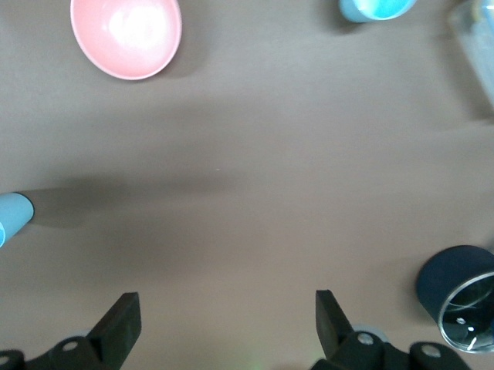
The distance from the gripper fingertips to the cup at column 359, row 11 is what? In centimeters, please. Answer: 37.5
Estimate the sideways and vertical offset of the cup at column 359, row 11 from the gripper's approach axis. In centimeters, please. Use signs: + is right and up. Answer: [15.1, 25.2]
